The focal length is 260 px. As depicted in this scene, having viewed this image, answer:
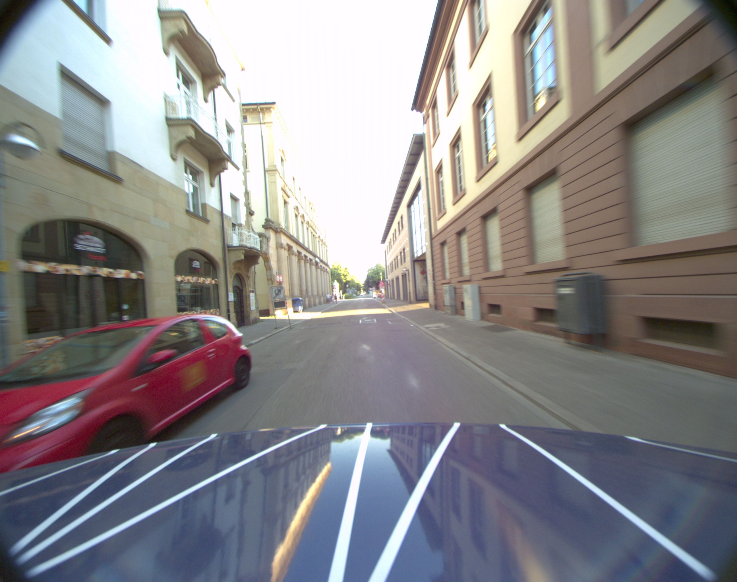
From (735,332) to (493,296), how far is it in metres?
6.23

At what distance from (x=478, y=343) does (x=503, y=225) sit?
12.8 ft

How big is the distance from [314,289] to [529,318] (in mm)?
30327

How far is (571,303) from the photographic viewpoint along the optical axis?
5104 mm

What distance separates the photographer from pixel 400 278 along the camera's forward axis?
33.1 m

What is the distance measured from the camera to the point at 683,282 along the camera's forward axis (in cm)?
373

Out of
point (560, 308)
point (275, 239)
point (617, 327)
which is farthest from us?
point (275, 239)

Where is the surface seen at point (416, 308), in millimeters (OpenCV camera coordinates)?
(3567, 1116, 19827)

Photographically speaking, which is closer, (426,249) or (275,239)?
(426,249)

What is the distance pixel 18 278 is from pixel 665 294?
11.6m

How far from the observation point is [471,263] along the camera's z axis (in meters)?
11.0

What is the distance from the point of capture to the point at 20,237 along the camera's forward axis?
5.19 m

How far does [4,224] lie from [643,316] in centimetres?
1151

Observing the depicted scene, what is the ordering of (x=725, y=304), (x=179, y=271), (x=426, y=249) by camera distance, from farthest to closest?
(x=426, y=249) → (x=179, y=271) → (x=725, y=304)

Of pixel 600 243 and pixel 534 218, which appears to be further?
pixel 534 218

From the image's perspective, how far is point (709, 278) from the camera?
11.3 feet

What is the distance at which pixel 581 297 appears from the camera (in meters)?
4.85

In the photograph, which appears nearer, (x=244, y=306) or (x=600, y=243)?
(x=600, y=243)

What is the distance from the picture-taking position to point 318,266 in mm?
39476

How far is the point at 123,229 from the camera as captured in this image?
7.32m

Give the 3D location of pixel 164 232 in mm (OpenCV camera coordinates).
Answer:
(-7034, -2097, 8875)

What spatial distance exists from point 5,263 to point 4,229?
0.65m

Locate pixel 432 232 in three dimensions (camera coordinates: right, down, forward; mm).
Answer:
(4051, -3930, 16654)
